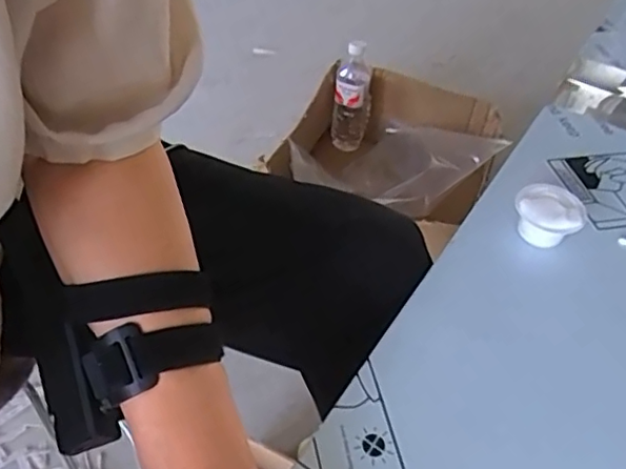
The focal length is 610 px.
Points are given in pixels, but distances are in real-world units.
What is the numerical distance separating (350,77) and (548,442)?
3.110ft

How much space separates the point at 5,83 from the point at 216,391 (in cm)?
18.0

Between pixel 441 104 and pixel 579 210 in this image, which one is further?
pixel 441 104

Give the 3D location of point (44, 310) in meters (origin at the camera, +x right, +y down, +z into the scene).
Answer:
(-0.158, 0.045, 0.355)

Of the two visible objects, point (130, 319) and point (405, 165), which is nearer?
point (130, 319)

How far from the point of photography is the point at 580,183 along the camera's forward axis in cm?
55.9

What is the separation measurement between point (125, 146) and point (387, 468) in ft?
0.784

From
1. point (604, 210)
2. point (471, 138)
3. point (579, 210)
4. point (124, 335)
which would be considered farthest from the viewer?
point (471, 138)

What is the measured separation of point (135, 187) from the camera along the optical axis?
0.320 m

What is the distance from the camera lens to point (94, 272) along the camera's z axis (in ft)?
1.025

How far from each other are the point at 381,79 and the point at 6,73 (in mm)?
1095

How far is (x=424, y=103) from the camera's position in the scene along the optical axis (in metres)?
1.234

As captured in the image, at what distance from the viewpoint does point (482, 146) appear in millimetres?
1134

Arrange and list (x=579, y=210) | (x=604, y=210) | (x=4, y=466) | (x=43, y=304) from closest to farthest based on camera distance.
1. (x=43, y=304)
2. (x=579, y=210)
3. (x=604, y=210)
4. (x=4, y=466)

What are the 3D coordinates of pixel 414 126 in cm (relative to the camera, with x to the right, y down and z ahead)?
(20.6, -22.0, 124.7)

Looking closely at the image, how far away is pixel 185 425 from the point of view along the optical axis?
0.987 feet

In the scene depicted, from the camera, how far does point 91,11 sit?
24.9 centimetres

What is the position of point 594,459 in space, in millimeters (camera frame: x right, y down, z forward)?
(173, 138, 376)

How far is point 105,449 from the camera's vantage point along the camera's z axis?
2.642 feet

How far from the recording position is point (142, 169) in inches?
12.87

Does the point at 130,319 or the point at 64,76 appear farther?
the point at 130,319

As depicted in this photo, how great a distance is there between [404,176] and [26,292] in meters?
0.900

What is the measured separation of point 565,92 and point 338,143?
2.017ft
